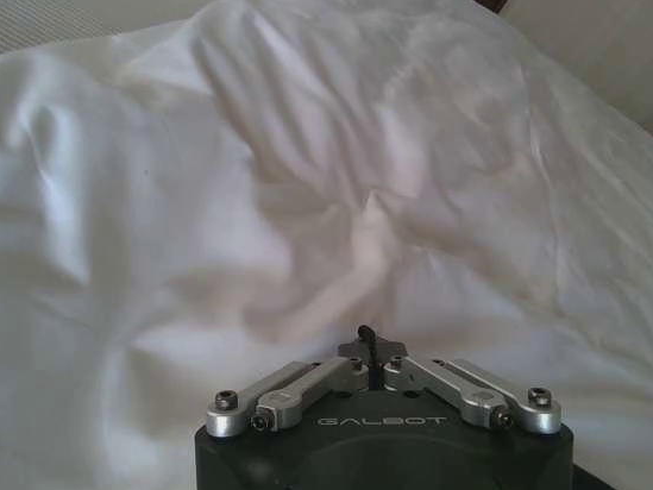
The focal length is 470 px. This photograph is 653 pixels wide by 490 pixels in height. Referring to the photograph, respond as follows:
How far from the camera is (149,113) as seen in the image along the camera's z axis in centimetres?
25.9

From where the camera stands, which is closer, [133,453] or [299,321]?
[133,453]

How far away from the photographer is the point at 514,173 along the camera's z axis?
0.489 meters

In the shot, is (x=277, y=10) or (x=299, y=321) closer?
(x=299, y=321)

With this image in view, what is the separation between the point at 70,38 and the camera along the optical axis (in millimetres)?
599

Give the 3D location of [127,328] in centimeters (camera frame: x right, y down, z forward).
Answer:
(-8.0, 3.4, 19.3)

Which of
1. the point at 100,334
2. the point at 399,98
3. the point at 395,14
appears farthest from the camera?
the point at 395,14

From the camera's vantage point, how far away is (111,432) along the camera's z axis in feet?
0.547

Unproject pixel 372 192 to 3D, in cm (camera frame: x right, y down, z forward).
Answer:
(3.4, -3.9, 34.3)

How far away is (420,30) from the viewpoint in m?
0.767

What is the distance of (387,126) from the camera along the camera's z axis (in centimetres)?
42.2

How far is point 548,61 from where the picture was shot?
3.970ft

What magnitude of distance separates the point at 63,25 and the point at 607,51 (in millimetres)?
3333

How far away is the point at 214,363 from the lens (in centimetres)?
20.1

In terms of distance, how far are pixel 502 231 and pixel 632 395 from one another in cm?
15.0

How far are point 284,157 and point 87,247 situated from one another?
15.7cm

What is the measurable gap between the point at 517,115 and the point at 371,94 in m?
0.303

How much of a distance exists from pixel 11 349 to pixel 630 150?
1037 millimetres

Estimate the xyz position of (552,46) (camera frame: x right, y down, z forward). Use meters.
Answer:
(1.489, -1.306, 3.015)

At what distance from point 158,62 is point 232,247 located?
0.551 feet

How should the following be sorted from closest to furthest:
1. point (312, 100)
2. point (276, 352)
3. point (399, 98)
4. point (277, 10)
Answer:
point (276, 352) → point (312, 100) → point (399, 98) → point (277, 10)

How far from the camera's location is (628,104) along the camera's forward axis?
10.128 feet

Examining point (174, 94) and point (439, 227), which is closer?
point (174, 94)
